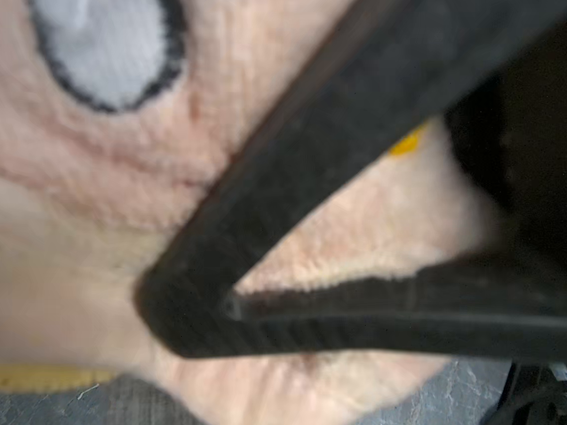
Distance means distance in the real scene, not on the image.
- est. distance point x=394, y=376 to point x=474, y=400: 292 mm.
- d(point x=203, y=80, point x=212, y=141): 7 mm.
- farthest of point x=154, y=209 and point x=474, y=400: Point x=474, y=400.
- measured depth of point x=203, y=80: 46 mm.
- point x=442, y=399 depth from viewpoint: 281 mm.
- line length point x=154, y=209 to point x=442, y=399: 312 mm.
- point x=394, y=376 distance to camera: 61 mm.
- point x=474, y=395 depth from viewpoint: 292 mm.
